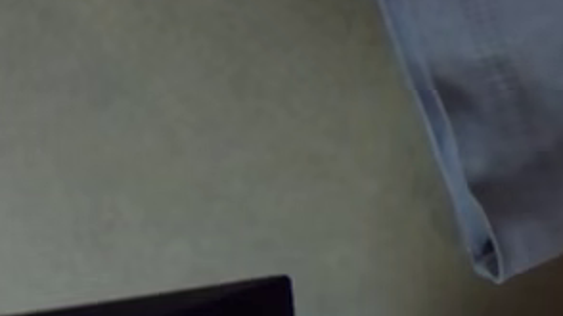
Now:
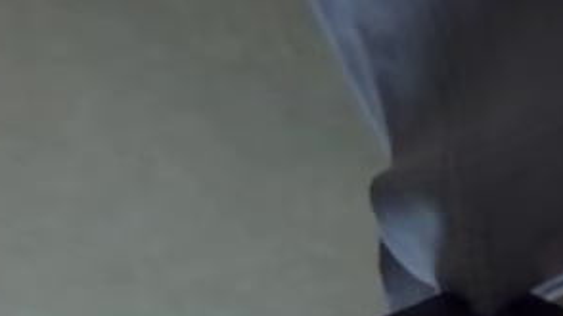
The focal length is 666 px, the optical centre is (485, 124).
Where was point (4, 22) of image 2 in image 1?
out of view
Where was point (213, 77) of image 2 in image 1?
out of view
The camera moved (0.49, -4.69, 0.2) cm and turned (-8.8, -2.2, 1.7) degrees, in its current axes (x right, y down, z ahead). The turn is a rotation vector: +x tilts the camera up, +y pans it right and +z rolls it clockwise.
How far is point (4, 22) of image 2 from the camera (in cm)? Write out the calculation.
Match in image 1: out of view, so can't triangulate
Depth by eye ≈ 11.9 cm
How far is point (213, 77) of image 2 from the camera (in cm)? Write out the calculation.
Match in image 1: out of view, so can't triangulate
Depth by eye ≈ 13.0 cm
